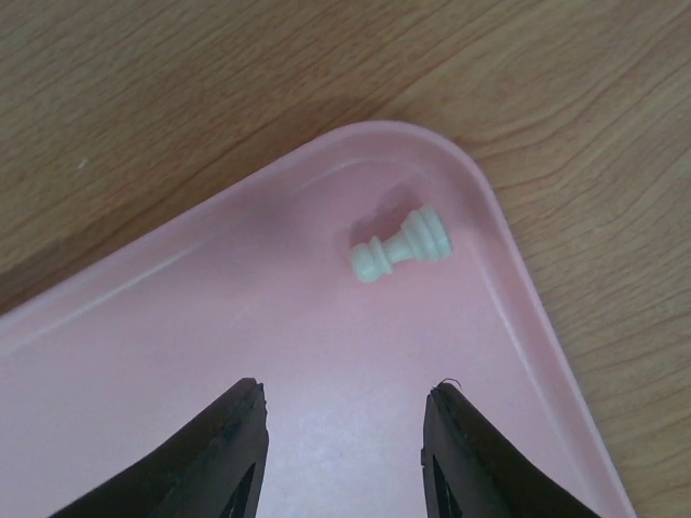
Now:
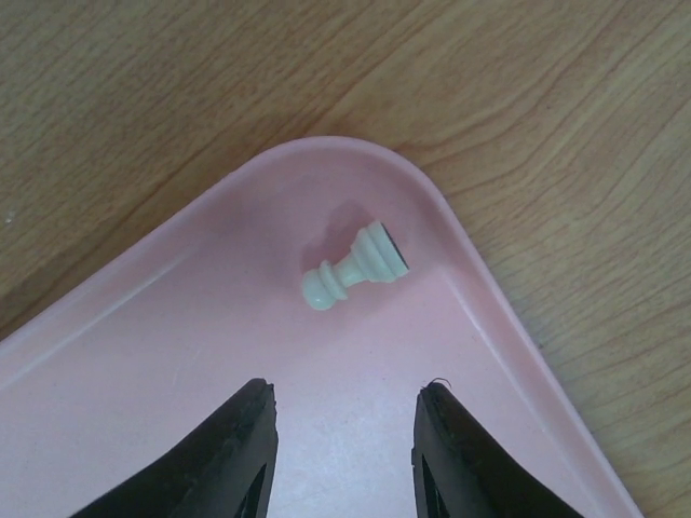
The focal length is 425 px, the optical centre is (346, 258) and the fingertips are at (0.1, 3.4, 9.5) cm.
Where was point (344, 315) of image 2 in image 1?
[383, 289]
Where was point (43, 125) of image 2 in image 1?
[126, 81]
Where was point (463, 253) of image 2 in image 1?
[503, 243]
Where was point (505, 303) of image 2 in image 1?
[533, 294]
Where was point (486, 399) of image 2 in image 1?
[501, 384]
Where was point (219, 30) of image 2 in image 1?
[303, 12]
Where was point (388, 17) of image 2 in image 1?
[456, 21]
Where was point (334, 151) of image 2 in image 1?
[398, 136]
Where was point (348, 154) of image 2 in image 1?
[409, 141]
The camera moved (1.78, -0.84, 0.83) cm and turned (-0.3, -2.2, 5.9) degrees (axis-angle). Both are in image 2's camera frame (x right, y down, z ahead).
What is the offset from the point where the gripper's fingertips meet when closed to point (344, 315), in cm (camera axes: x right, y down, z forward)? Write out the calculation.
In image 1: (383, 289)
Lens distortion: small
Without the rotation = (383, 289) rotated by (0.3, 2.2, -5.9) degrees = (402, 282)
Parallax in x = 402 − 344 = 58 px
Pixels from centre = 402 − 346 = 56 px
Depth = (focal length × move right − pixels from centre × move ahead) ÷ parallax = (425 × 1.78 − 56 × 0.83) ÷ 58 = (756.5 − 46.48) ÷ 58 = 710.02 ÷ 58 = 12.2 cm
Right of the camera = (x − centre x) × depth ÷ focal length = (344 − 346) × 12.2 ÷ 425 = -0.1 cm
Down from the camera = (y − centre y) × depth ÷ focal length = (315 − 258) × 12.2 ÷ 425 = 1.6 cm
From the fingertips = (right, down, depth) − fingertips = (-0.1, 1.6, 12.2) − (0.1, 3.4, 9.5) = (-0.2, -1.8, 2.7) cm
Is that point where the fingertips would close? no
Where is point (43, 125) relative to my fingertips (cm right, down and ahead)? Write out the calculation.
In image 1: (126, 81)
Lens distortion: small
Without the rotation = (126, 81) rotated by (0.3, 2.2, -5.9) degrees = (129, 104)
Parallax in x = 129 − 43 = 86 px
Pixels from centre = 129 − 346 = -217 px
Depth = (focal length × move right − pixels from centre × move ahead) ÷ parallax = (425 × 1.78 − (-217) × 0.83) ÷ 86 = (756.5 − (-180.11)) ÷ 86 = 936.61 ÷ 86 = 10.9 cm
Right of the camera ≈ -7.9 cm
Down from the camera ≈ -3.5 cm
From the fingertips = (right, down, depth) − fingertips = (-7.9, -3.5, 10.9) − (0.1, 3.4, 9.5) = (-8.0, -6.9, 1.4) cm
Is that point where the fingertips would close? no
